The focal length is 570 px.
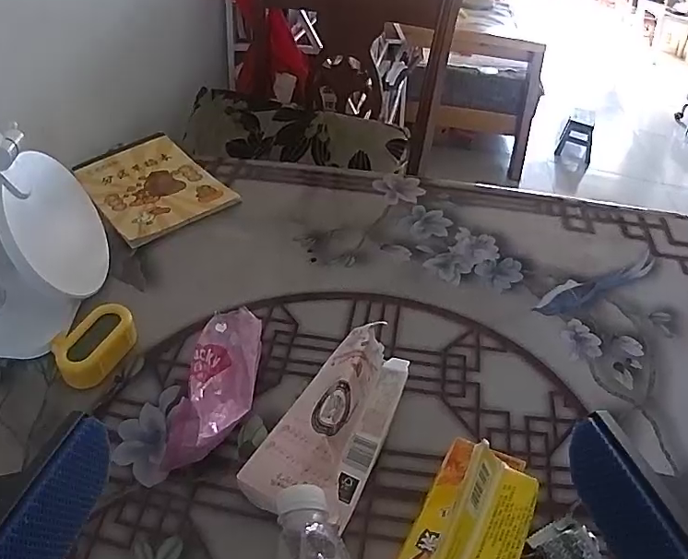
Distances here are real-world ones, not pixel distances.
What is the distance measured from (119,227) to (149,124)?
364 mm

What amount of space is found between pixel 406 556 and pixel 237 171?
1.833 feet

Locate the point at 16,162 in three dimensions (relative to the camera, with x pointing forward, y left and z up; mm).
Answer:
(461, 308, 107)

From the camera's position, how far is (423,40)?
1.982 meters

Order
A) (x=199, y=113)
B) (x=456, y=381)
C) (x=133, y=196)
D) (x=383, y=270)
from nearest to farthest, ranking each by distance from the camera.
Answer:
(x=456, y=381), (x=383, y=270), (x=133, y=196), (x=199, y=113)

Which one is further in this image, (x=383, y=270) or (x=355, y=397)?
(x=383, y=270)

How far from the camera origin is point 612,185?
2.267m

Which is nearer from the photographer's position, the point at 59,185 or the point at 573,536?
the point at 573,536

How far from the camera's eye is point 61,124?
0.680 metres

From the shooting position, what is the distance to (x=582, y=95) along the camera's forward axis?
3.069 meters

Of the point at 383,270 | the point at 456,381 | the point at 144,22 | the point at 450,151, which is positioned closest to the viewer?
the point at 456,381

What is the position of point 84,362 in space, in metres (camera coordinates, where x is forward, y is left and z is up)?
(0.442, 0.219, -0.071)

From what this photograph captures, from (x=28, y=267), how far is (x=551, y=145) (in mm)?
2514

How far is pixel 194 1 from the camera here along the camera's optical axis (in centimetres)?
97.9

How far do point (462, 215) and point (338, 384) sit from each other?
1.134 feet

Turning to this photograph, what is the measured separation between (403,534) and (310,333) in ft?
0.694

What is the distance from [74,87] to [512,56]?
1.752 meters

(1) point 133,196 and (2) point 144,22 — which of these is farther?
(2) point 144,22

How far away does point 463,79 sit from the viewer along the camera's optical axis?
2.088 m

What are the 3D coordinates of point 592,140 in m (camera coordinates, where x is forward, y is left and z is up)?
(2.362, -1.136, 0.626)

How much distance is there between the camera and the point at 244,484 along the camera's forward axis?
1.232 ft

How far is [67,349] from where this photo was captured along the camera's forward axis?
17.87 inches

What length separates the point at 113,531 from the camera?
0.357m
